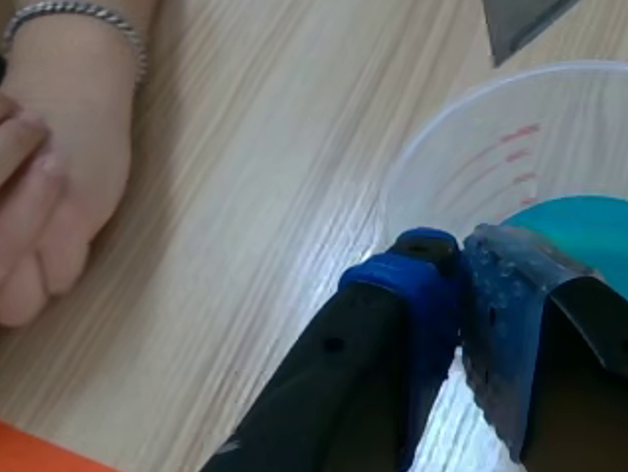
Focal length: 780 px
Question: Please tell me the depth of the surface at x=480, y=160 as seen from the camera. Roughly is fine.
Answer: About 23 cm

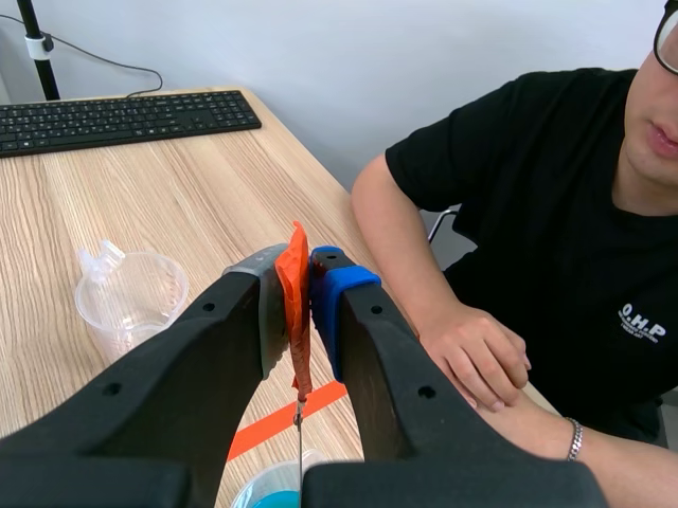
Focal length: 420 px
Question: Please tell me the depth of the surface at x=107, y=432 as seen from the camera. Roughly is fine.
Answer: About 5 cm

